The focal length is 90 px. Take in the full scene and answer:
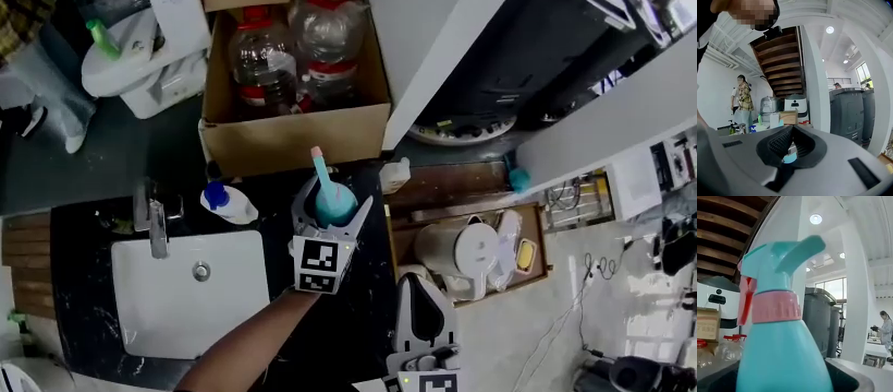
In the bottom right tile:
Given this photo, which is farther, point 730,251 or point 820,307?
point 730,251

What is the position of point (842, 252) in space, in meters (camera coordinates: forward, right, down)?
(4.943, 2.600, -2.343)

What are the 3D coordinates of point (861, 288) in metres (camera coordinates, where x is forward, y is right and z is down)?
(0.961, 0.736, -0.088)

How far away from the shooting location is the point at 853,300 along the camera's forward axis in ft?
3.245

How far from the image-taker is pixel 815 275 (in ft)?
26.461

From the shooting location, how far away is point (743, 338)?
0.653 m

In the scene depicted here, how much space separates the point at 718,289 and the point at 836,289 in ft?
24.433

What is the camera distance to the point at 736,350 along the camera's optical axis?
1.620ft

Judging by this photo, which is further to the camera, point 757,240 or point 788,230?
point 757,240

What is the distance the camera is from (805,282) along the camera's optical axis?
536mm

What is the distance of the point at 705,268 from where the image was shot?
1292 millimetres

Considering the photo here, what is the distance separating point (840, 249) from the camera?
4783mm

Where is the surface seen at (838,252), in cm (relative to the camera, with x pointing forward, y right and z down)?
(504.8, 242.6, -236.2)

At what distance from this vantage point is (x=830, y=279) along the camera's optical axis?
7.357 m

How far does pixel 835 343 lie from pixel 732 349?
4.170 feet

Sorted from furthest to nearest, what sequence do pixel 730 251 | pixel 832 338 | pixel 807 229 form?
pixel 730 251 → pixel 832 338 → pixel 807 229

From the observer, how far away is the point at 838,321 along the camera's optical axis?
4.309 feet

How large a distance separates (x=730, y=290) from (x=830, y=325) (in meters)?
1.305

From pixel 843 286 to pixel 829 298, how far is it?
670.3 cm

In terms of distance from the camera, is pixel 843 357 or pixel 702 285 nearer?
pixel 702 285

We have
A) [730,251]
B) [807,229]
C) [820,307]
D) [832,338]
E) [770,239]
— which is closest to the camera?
[807,229]

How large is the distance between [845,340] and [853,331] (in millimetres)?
137

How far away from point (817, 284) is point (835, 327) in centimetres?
764.1
